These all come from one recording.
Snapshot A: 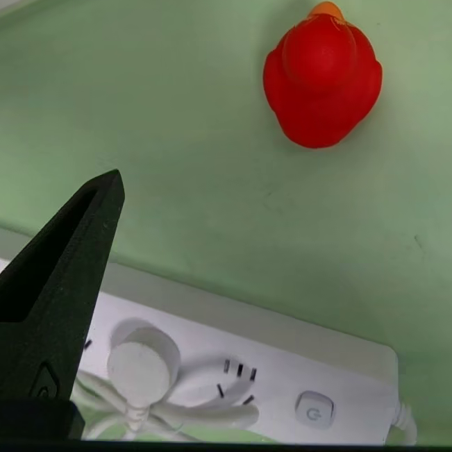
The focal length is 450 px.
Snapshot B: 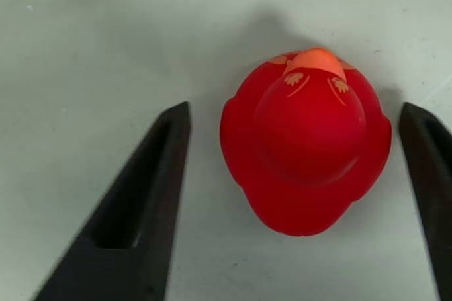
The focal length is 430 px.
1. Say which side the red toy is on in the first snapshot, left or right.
Right
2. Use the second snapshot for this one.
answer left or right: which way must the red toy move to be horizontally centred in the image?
Left
